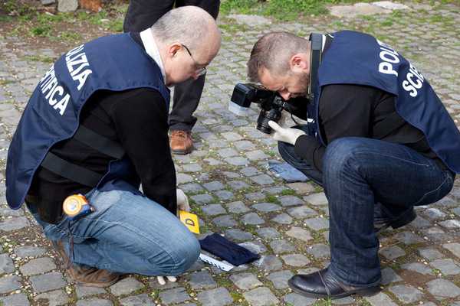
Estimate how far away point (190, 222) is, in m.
3.35
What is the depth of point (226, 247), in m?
3.56
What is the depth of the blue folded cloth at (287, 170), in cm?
454.7
